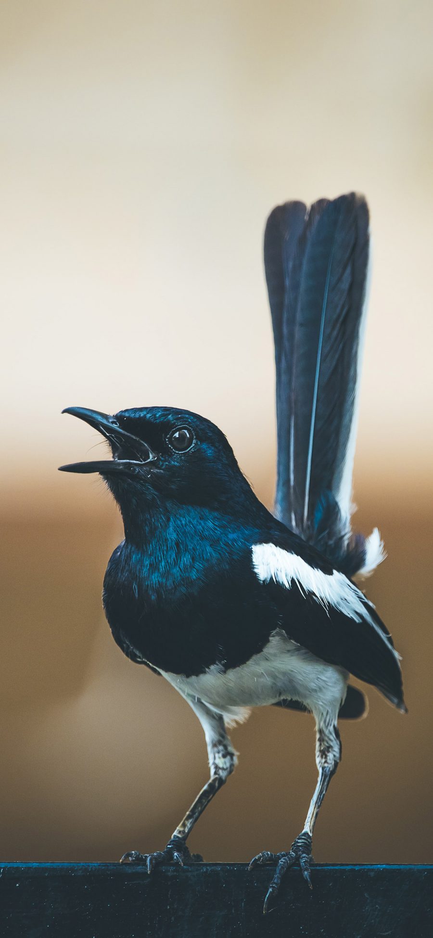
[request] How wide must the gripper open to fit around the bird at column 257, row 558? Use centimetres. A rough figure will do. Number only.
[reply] 8
